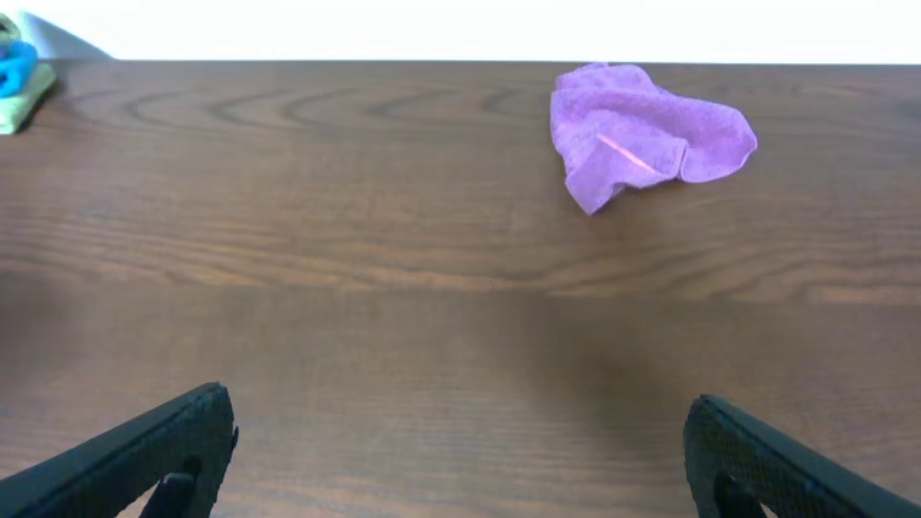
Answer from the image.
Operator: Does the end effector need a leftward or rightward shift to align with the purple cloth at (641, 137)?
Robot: right
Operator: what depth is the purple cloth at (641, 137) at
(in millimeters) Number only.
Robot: 470
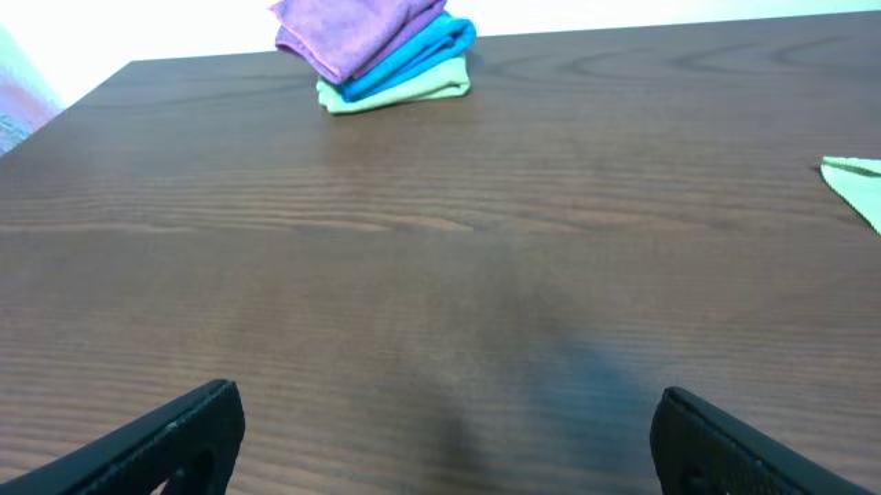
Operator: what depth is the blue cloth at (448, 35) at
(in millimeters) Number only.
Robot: 442
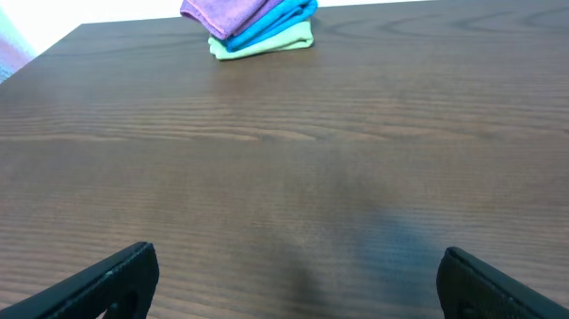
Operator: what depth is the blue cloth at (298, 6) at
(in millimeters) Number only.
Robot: 442
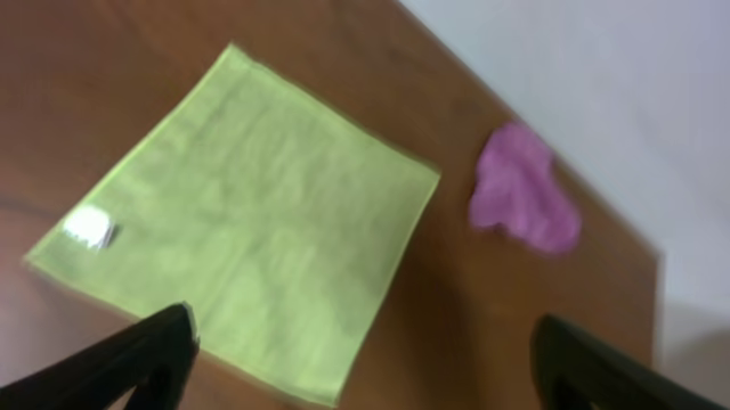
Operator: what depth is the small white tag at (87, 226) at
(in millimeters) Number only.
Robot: 322
